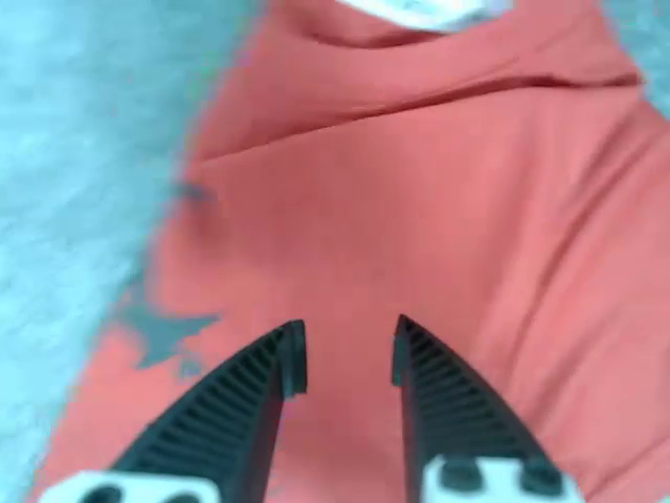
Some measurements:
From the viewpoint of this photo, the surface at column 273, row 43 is 14.5 cm away.
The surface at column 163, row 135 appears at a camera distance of 15.4 cm.
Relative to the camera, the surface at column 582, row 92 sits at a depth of 13.9 cm.
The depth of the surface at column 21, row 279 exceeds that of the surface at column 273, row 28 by 2.5 cm.
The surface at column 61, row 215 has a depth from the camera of 16.2 cm.
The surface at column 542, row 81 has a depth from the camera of 13.9 cm.
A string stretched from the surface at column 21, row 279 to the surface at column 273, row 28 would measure 12.3 cm.
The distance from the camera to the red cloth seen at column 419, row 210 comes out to 15.0 cm.
